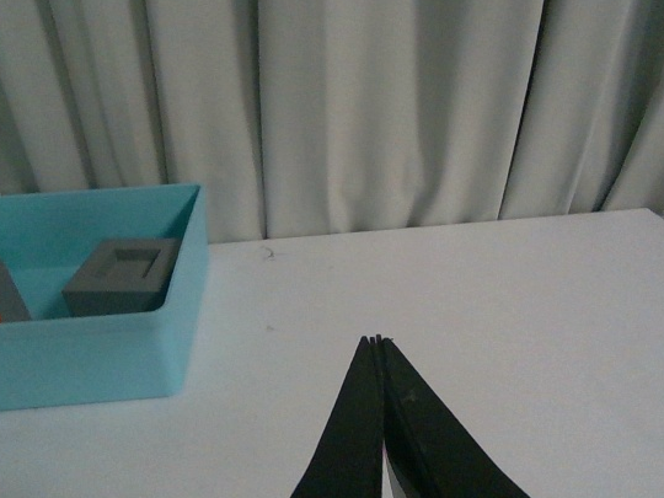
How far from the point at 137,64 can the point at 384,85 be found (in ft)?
0.893

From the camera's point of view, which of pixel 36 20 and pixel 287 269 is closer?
pixel 36 20

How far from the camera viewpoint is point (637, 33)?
22.81 inches

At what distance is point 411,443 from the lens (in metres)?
0.072

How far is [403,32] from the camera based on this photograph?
0.534m

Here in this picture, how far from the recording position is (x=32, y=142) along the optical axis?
0.527 metres

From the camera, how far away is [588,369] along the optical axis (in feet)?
1.541

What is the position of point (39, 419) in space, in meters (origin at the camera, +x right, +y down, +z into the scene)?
(-0.255, 0.149, 0.420)

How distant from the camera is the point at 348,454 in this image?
0.224 feet

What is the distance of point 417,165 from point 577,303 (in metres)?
0.251

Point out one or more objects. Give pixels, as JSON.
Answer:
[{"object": "box", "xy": [59, 362]}]

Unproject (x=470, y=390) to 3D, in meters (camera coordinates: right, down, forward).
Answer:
(0.125, 0.128, 0.450)

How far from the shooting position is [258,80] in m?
0.549

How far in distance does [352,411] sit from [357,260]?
1.806 feet

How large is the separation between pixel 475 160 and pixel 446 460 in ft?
1.997

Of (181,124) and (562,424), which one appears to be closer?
(562,424)

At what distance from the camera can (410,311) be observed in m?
0.542

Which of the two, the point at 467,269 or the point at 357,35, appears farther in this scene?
the point at 467,269
